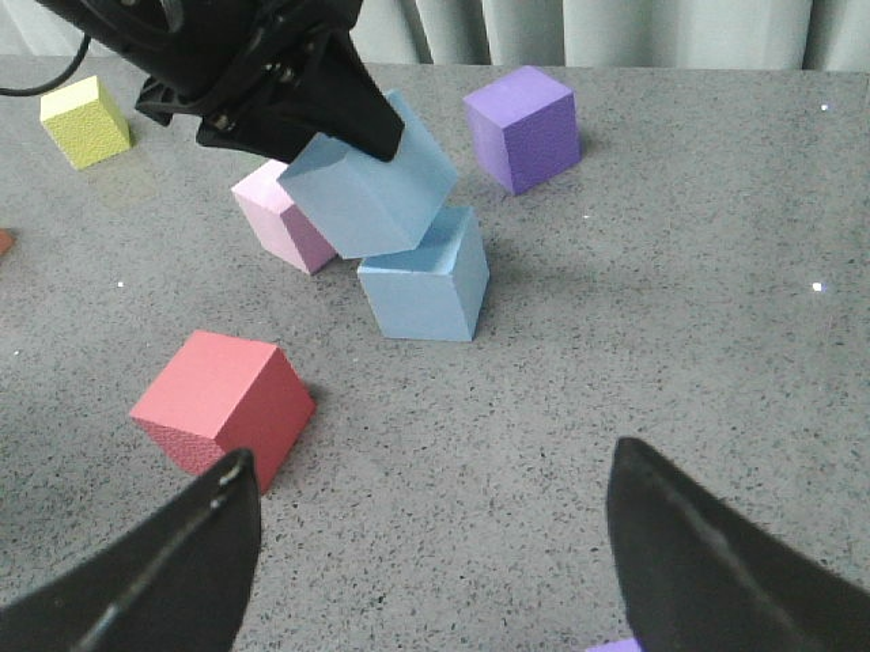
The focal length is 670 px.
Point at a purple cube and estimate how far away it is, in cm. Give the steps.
Location: (521, 128)
Edges: (475, 154), (576, 101)
Apparent size = √((576 − 475)² + (154 − 101)²) = 114 px
Real size ≈ 8.7 cm
Distance from the camera = focal length × real size ÷ apparent size = 670 × 8.7 ÷ 114 = 51.1 cm
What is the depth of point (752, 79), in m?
0.53
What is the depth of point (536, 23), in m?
0.64
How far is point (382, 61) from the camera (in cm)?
70.7
